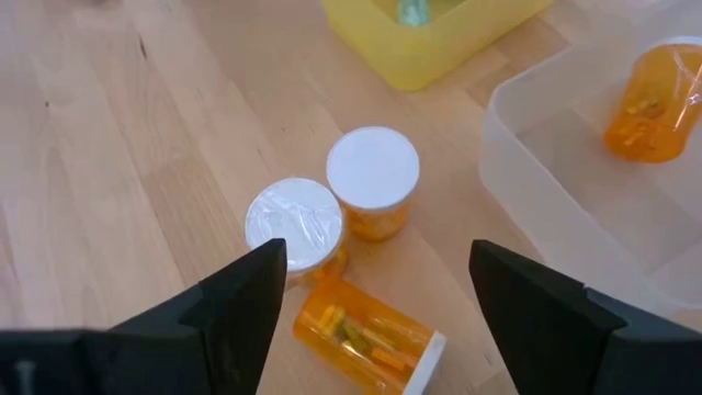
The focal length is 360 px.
If the translucent orange medicine bottle seen at <659, 111> must leave the photo by the nearest side, which way does it travel, left or right?
right
Moving the center of a region of interest from the white cap seen at <374, 158> over to the translucent orange medicine bottle seen at <659, 111>, is the horizontal move to the left or right?
right
